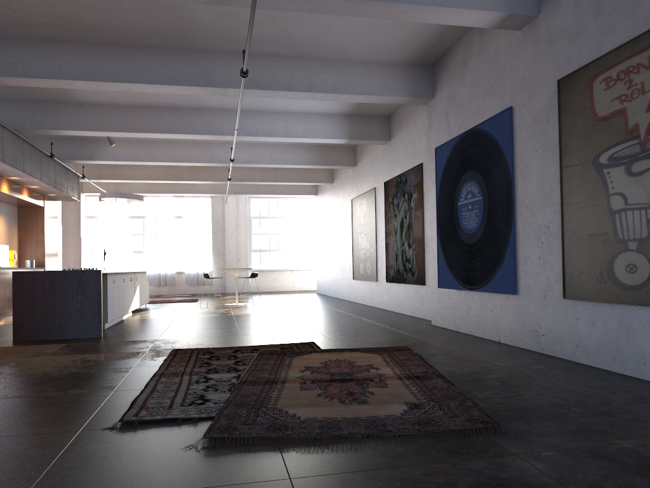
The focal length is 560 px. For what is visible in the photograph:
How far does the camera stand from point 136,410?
365 centimetres

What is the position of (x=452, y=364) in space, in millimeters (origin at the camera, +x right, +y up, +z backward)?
(973, -1010, -5257)

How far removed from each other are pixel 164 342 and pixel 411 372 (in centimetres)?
389

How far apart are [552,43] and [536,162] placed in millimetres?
1171

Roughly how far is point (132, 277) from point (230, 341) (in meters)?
5.39

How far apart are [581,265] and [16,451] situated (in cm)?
455

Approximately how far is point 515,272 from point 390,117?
20.0ft

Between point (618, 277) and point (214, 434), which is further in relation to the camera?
point (618, 277)

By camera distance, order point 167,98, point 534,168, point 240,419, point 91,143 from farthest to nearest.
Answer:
point 91,143 → point 167,98 → point 534,168 → point 240,419

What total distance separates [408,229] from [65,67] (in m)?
6.06

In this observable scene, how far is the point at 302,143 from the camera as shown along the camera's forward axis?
13765 millimetres

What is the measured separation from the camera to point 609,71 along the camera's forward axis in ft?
15.5

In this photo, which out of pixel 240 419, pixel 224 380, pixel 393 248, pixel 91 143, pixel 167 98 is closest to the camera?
pixel 240 419

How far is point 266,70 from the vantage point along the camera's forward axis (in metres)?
8.03

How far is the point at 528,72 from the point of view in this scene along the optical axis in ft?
19.6

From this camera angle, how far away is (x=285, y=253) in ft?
74.2

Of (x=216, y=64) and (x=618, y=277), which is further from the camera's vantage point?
(x=216, y=64)

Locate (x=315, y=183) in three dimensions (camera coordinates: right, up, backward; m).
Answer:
(-1.03, 2.21, -17.16)

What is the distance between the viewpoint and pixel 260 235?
2240 cm

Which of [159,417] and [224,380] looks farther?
[224,380]

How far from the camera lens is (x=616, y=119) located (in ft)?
15.3

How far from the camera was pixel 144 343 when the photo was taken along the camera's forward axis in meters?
7.22

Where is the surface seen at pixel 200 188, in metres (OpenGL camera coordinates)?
(-5.00, 2.29, -18.97)
